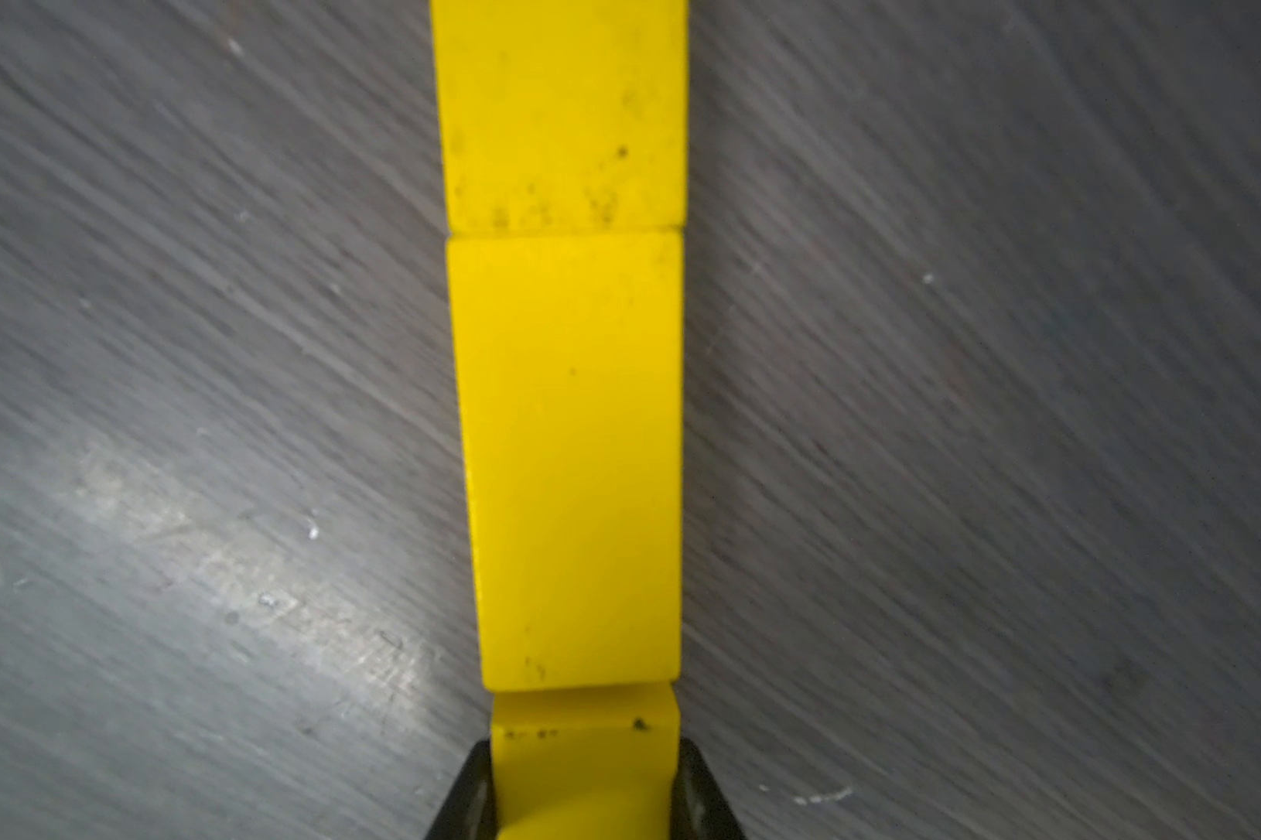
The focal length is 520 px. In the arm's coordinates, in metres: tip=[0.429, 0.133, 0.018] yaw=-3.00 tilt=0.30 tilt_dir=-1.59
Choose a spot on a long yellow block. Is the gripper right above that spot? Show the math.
Long yellow block: at (564, 111)
Where the gripper would land: (597, 763)
Offset right in the picture ≈ -0.006 m
Offset up in the picture ≈ 0.094 m
Picture right, in the arm's axes = (cos(yaw), sin(yaw)) = (cos(-3.00), sin(-3.00)) = (-0.990, -0.141)
Picture up, in the arm's axes = (-sin(yaw), cos(yaw)) = (0.141, -0.990)
Move = offset right * picture right + offset up * picture up = -0.006 * (-0.990, -0.141) + 0.094 * (0.141, -0.990) = (0.019, -0.092) m
New position = tip + move = (0.429, 0.133) + (0.019, -0.092) = (0.448, 0.041) m
Distance to move = sqrt(0.019^2 + (-0.092)^2) = 0.094 m
Lined up (within 0.02 m)? 0.094 >= 0.02, so no
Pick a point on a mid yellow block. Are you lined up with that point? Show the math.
Mid yellow block: at (574, 457)
Where the gripper would land: (597, 763)
Offset right in the picture ≈ -0.004 m
Offset up in the picture ≈ 0.055 m
Picture right, in the arm's axes = (cos(yaw), sin(yaw)) = (cos(-3.00), sin(-3.00)) = (-0.990, -0.141)
Picture up, in the arm's axes = (-sin(yaw), cos(yaw)) = (0.141, -0.990)
Move = offset right * picture right + offset up * picture up = -0.004 * (-0.990, -0.141) + 0.055 * (0.141, -0.990) = (0.012, -0.054) m
New position = tip + move = (0.429, 0.133) + (0.012, -0.054) = (0.441, 0.079) m
Distance to move = sqrt(0.012^2 + (-0.054)^2) = 0.055 m
Lined up (within 0.02 m)? 0.055 >= 0.02, so no
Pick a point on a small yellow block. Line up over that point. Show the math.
Small yellow block: at (580, 772)
Where the gripper would land: (597, 763)
Offset right in the picture ≈ -0.004 m
Offset up in the picture ≈ 0.009 m
Picture right, in the arm's axes = (cos(yaw), sin(yaw)) = (cos(-3.00), sin(-3.00)) = (-0.990, -0.141)
Picture up, in the arm's axes = (-sin(yaw), cos(yaw)) = (0.141, -0.990)
Move = offset right * picture right + offset up * picture up = -0.004 * (-0.990, -0.141) + 0.009 * (0.141, -0.990) = (0.005, -0.008) m
New position = tip + move = (0.429, 0.133) + (0.005, -0.008) = (0.434, 0.125) m
Distance to move = sqrt(0.005^2 + (-0.008)^2) = 0.009 m
Already lined up (within 0.02 m)? 0.009 < 0.02, so yes
